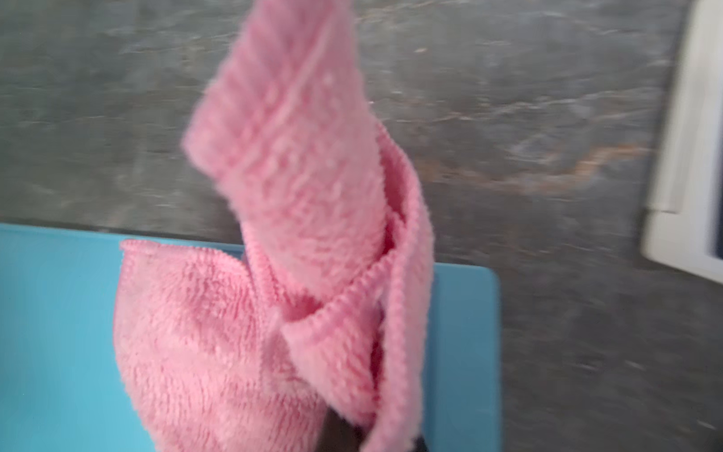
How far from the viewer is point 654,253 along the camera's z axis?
126 mm

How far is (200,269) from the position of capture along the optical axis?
0.126 meters

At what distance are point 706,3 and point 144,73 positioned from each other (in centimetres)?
32.1

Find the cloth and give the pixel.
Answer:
(267, 324)

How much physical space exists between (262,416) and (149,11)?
242mm

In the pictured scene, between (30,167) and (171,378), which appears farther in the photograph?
(30,167)

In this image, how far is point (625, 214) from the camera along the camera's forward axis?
0.132m

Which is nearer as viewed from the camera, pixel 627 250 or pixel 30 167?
pixel 627 250

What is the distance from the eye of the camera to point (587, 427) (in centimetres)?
11.6

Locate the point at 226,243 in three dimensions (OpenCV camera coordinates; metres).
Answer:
(-0.068, 0.008, 0.154)

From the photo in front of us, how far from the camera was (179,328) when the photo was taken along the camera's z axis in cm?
11.9

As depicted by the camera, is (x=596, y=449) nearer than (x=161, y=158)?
Yes

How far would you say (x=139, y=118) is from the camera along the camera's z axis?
18.0cm

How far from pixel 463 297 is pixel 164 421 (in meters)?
0.128

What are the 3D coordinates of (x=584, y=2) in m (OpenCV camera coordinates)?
(0.125, -0.117, 0.160)

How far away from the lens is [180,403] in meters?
0.118

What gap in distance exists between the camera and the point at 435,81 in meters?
0.161

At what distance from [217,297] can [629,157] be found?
19.4cm
